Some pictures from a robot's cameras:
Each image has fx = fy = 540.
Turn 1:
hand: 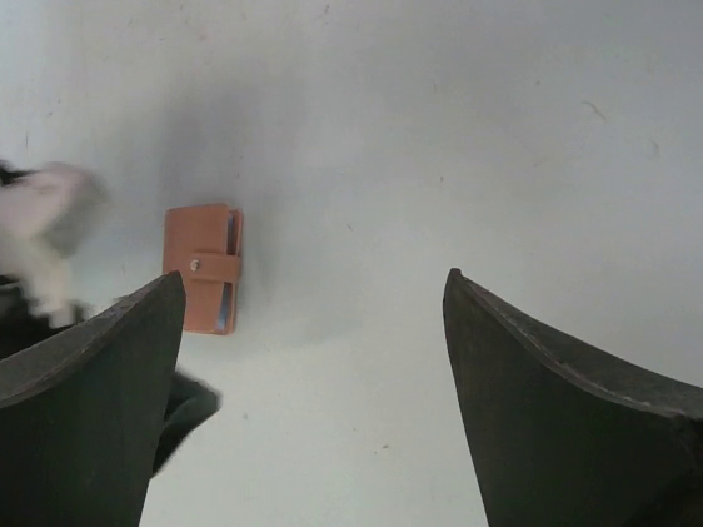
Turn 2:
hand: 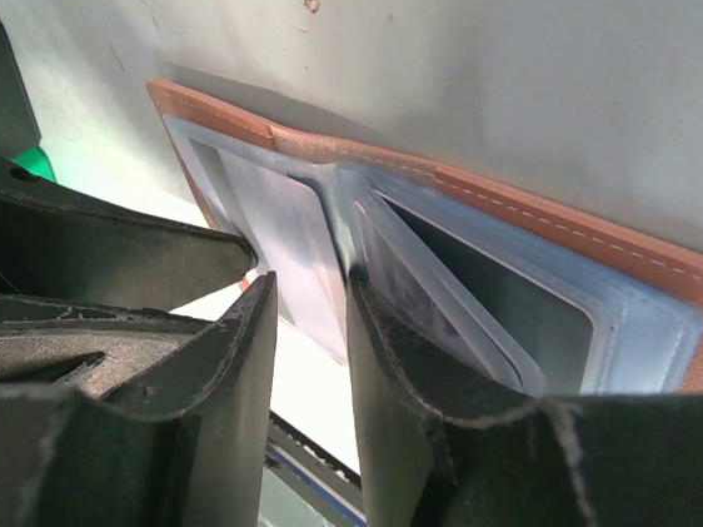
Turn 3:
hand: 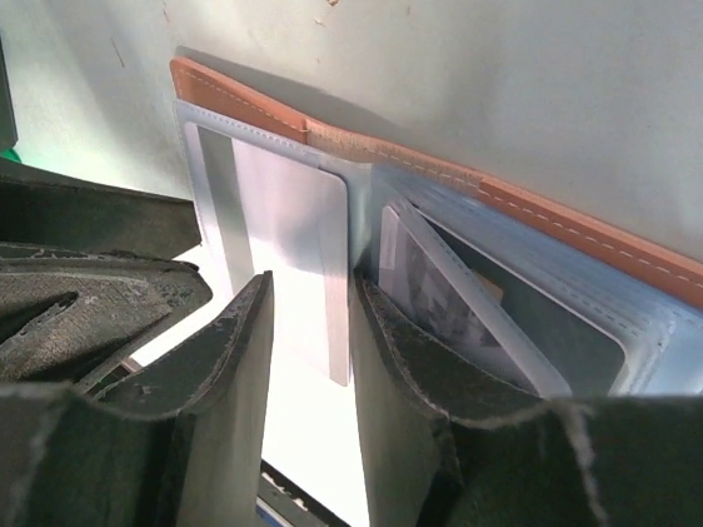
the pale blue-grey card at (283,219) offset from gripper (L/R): left by 0.8 centimetres
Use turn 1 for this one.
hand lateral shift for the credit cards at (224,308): left by 7.2 centimetres
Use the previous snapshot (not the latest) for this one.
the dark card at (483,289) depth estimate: 10.9 centimetres
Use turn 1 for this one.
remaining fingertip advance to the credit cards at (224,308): 13.9 centimetres
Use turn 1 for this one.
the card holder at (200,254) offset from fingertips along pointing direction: 17.8 centimetres
